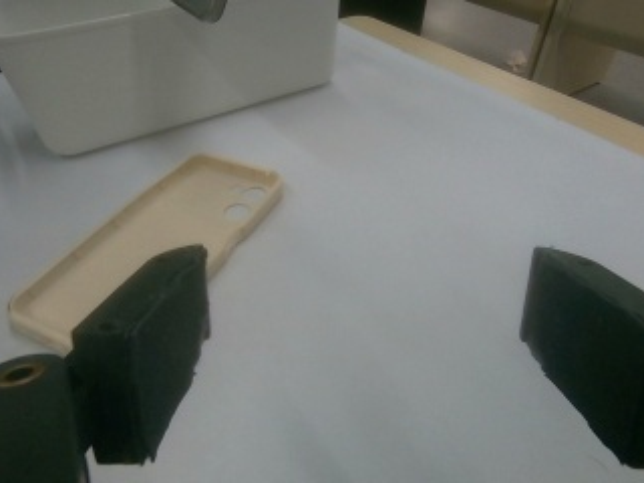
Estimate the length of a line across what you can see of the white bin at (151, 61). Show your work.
Real span ≈ 25.9 cm
Edge pixels: (7, 77), (331, 77)
Apparent span = 331 − 7 = 324 px
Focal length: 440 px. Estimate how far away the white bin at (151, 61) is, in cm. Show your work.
Depth = focal length × real span / apparent span = 440 × 25.9 / 324 = 35.2 cm
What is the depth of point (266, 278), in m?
0.25
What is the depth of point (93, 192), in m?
0.31
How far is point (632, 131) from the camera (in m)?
0.41
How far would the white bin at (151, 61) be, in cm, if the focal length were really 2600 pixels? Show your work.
Depth = focal length × real span / apparent span = 2600 × 25.9 / 324 = 207.8 cm
